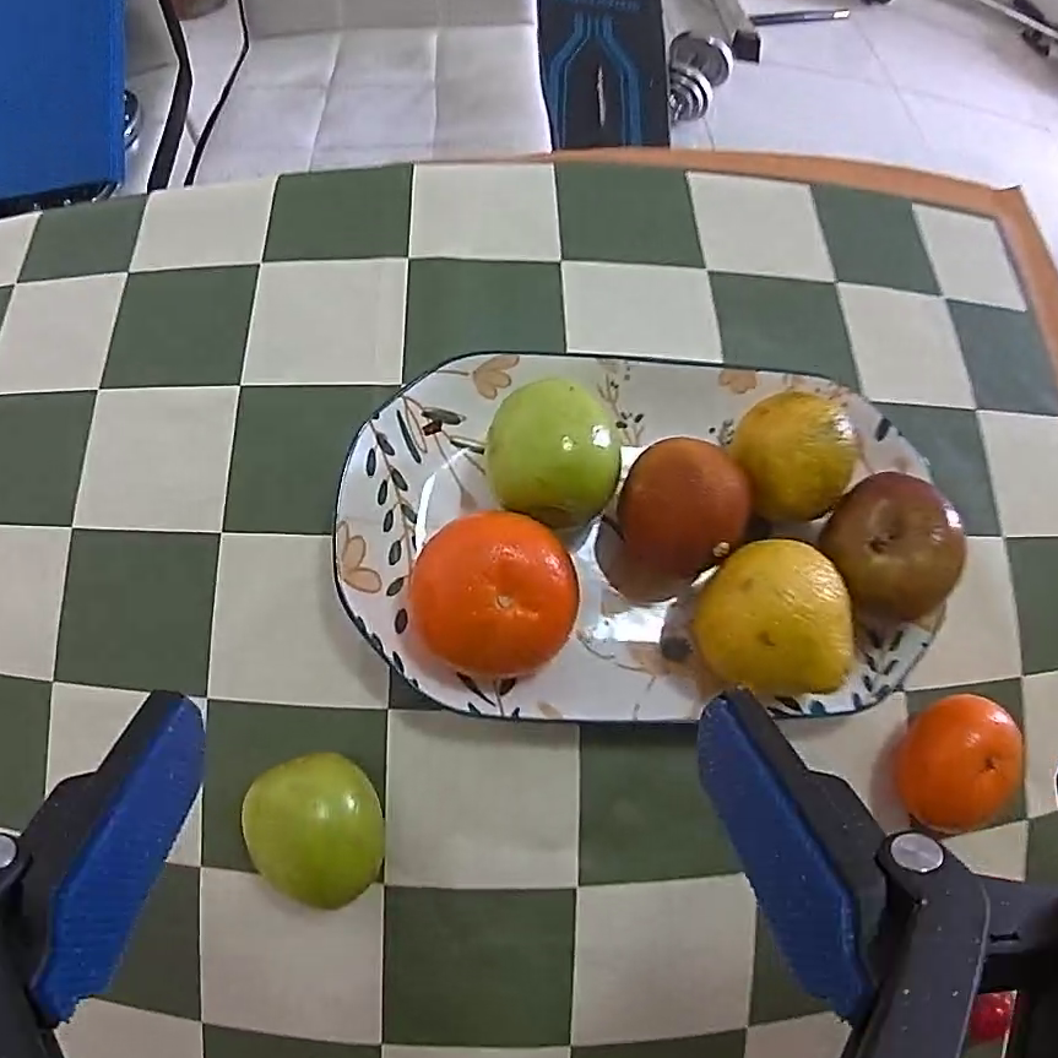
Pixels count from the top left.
Question: If a reach ended at the orange at (x=492, y=587) instead of the green apple at (x=315, y=825), which way must the arm go to fix it, left or right?
(a) right
(b) left
Answer: b

Question: Should a gripper that must stay clear of the green apple at (x=315, y=825) avoid moving right from the orange at (x=492, y=587), as seen by the camera?
(a) no
(b) yes
Answer: a

